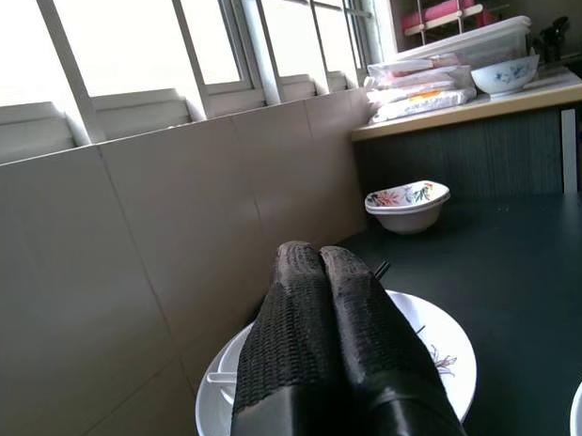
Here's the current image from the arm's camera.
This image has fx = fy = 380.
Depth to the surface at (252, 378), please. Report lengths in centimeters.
6.1 cm.
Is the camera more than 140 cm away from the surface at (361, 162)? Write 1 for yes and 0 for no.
0
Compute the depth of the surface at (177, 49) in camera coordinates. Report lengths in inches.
20.0 in.
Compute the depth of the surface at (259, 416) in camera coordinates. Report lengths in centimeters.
5.7 cm.
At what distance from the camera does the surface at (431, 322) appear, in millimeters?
328 mm.
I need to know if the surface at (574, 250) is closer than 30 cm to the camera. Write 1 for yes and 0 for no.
0
